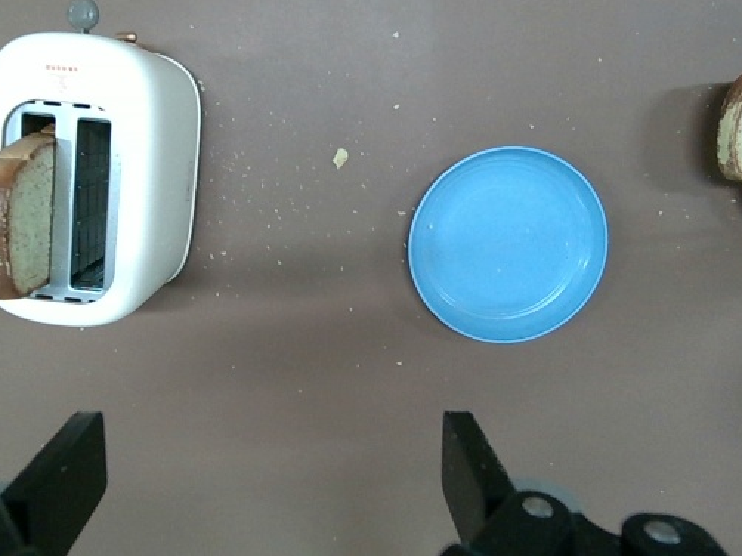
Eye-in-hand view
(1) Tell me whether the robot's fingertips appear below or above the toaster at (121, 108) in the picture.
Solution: below
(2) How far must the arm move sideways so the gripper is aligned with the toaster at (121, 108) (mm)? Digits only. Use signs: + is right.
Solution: -127
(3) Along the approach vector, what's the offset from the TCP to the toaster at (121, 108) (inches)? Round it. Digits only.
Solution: 10
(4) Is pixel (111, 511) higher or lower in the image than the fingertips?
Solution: lower
